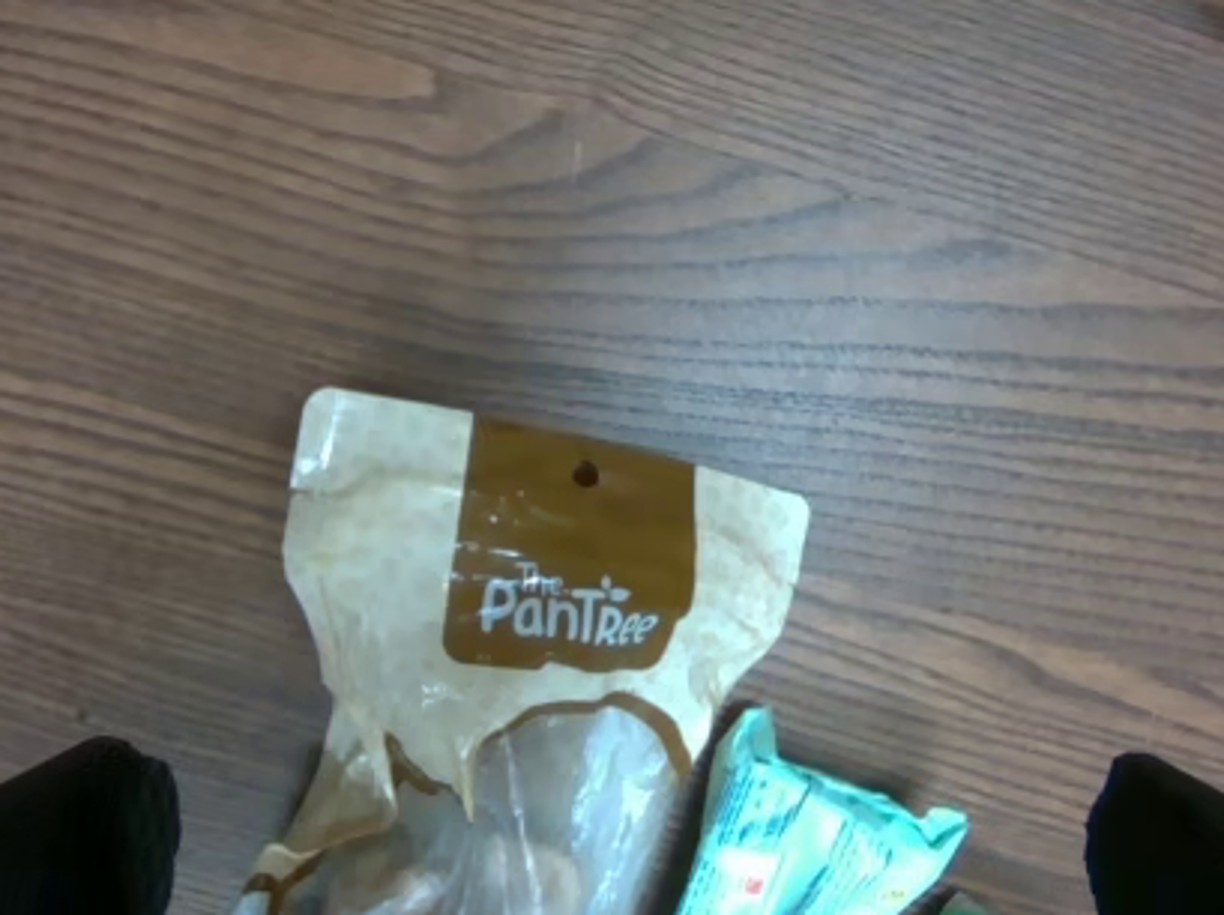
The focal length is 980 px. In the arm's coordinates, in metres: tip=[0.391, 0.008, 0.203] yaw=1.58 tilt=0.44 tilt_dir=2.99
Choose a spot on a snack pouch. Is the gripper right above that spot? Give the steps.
Snack pouch: pixel (549, 587)
Going straight down, the gripper lands at: (574, 572)
Error right in the image: about -0.006 m
Error up in the image: about -0.004 m
Image right, in the arm's axes = (cos(yaw), sin(yaw)) = (cos(1.58), sin(1.58)) = (-0.009, 1.000)
Image up, in the arm's axes = (-sin(yaw), cos(yaw)) = (-1.000, -0.009)
Move = error right * image right + error up * image up = -0.006 * (-0.009, 1.000) + (-0.004) * (-1.000, -0.009) = (0.004, -0.006) m
Goal = tip + move = (0.391, 0.008) + (0.004, -0.006) = (0.395, 0.002) m
Length of the move = sqrt(0.004^2 + (-0.006)^2) = 0.007 m
Lined up (within 0.02 m)? 0.007 < 0.02, so yes
